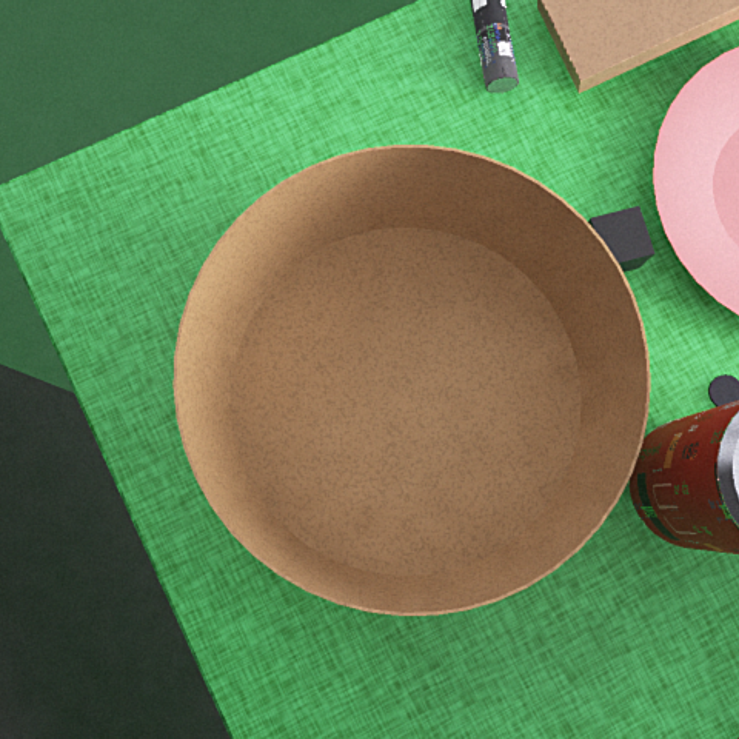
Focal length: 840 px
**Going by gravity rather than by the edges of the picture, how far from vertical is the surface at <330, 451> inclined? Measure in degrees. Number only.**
90

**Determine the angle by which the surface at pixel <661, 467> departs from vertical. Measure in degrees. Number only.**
0

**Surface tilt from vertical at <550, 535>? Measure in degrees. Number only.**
7

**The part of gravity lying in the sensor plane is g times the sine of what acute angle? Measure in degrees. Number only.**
10

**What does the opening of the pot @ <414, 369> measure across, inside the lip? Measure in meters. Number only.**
0.197

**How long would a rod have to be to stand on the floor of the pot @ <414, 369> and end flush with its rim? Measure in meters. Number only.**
0.082

